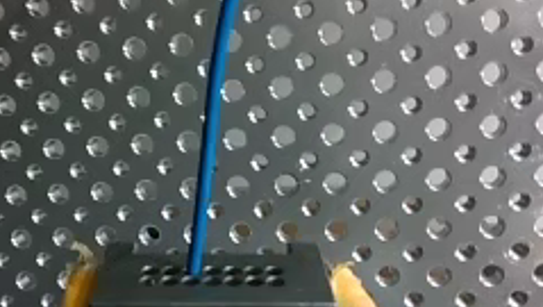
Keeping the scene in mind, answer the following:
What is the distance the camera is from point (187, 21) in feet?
0.918

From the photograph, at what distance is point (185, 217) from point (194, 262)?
16.3cm

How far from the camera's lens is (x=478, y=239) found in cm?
28.3

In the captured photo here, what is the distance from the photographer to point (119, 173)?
29.1 centimetres

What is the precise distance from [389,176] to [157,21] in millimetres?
114

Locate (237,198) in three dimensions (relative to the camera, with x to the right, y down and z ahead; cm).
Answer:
(-1.4, 1.9, 28.8)

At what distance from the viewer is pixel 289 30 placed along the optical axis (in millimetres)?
278

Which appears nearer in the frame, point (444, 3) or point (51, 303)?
point (444, 3)

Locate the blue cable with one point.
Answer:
(216,98)

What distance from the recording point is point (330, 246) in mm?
288

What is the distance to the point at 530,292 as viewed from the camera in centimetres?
28.5

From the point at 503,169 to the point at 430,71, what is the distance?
4.8cm

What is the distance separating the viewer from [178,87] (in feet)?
0.931

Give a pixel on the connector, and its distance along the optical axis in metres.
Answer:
(212, 294), 0.121 metres

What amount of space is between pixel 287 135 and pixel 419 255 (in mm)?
73

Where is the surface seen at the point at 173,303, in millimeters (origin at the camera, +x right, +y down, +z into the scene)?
(-17, 27, 119)

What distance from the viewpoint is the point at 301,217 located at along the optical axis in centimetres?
28.7

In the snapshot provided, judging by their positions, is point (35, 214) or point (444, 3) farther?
point (35, 214)

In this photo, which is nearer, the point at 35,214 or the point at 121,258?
the point at 121,258
